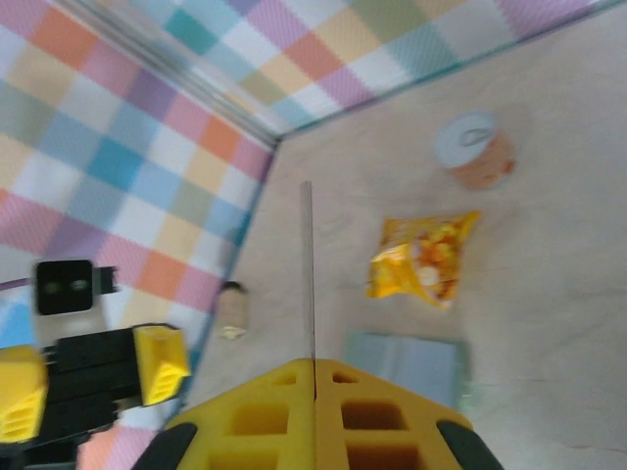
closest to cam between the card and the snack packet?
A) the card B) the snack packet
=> B) the snack packet
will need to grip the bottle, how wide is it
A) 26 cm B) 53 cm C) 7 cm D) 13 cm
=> C) 7 cm
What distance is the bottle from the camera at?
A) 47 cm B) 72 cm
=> B) 72 cm
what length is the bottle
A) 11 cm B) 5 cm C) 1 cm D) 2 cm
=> A) 11 cm
